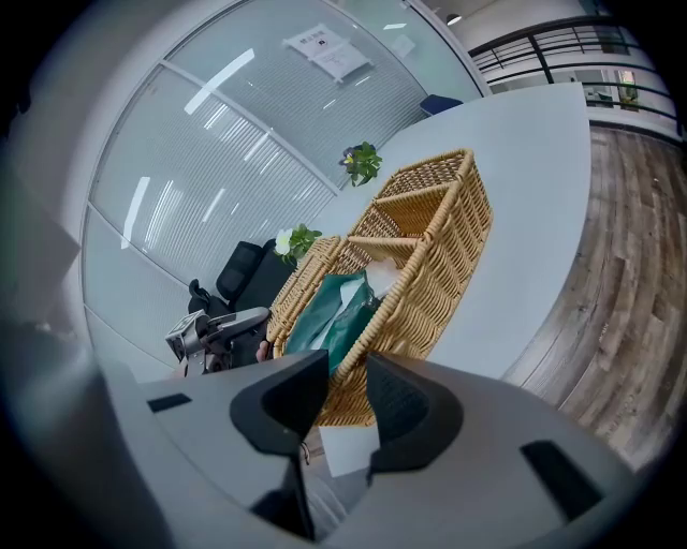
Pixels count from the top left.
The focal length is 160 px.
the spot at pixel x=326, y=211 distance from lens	85.2 centimeters
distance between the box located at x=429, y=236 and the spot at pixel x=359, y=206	45.2 centimeters
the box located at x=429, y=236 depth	10.7 centimeters
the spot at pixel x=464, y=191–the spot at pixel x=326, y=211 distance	81.0 centimeters
